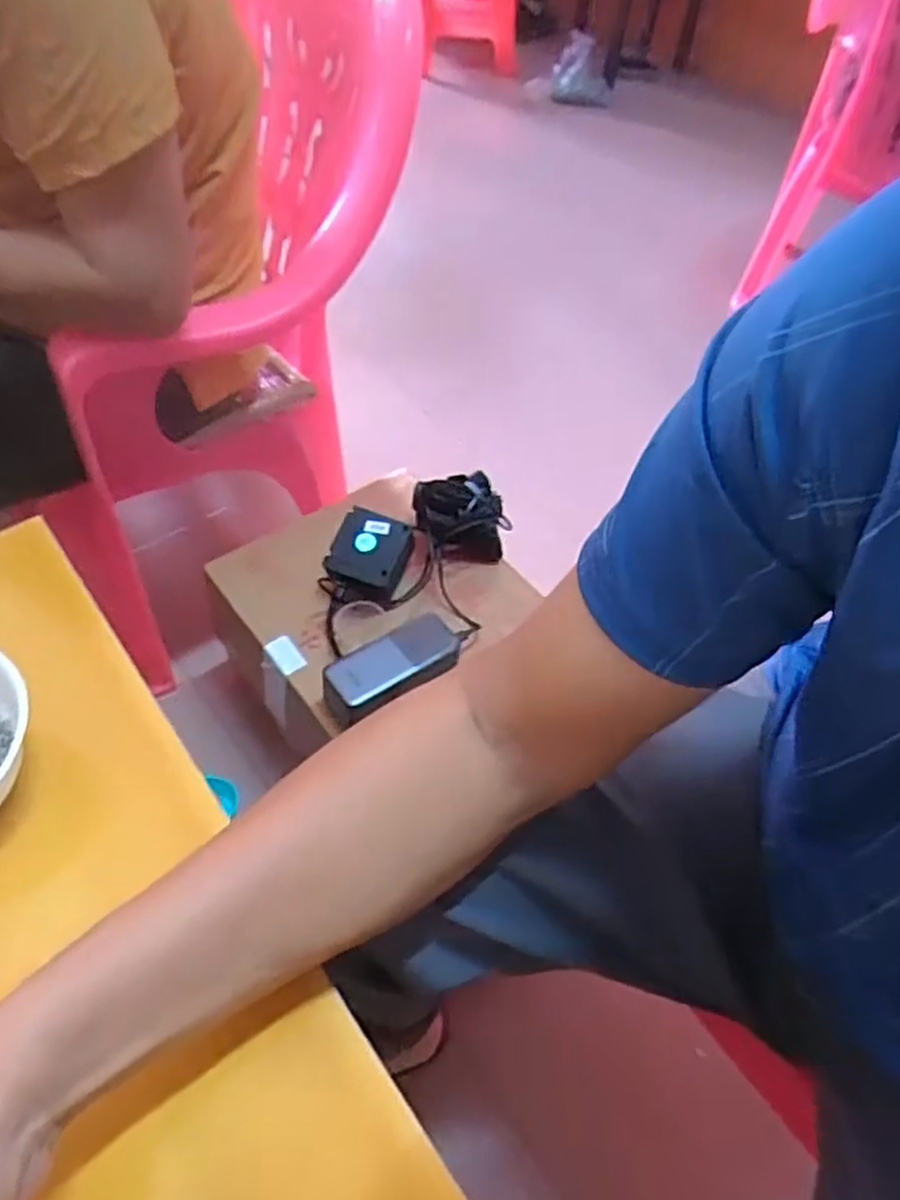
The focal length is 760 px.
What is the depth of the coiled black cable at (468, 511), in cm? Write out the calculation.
Opposite edges: (415, 523), (510, 523)
Real span ~ 10.5 cm
Apparent span = 510 - 415 = 95 px
Distance = focal length * real span / apparent span = 760 * 10.5 / 95 = 84.0 cm
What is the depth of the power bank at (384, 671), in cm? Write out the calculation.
Opposite edges: (326, 709), (456, 633)
Real span ~ 14.6 cm
Apparent span = sqrt((456 - 326)**2 + (709 - 633)**2) = 151 px
Distance = focal length * real span / apparent span = 760 * 14.6 / 151 = 73.5 cm
